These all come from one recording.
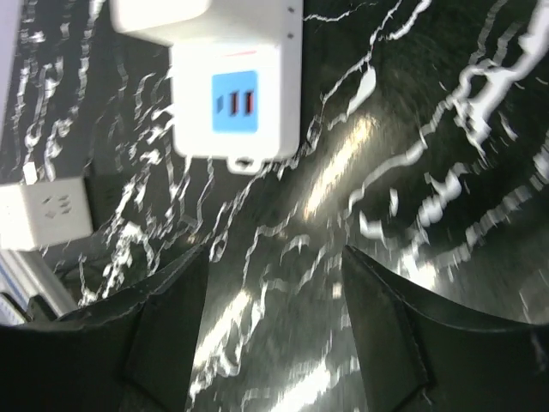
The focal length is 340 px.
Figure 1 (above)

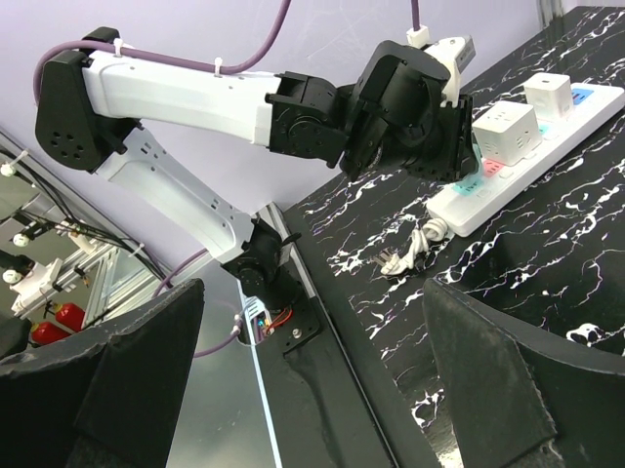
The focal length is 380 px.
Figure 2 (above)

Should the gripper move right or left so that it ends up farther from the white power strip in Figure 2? Left
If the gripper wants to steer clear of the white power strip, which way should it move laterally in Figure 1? Right
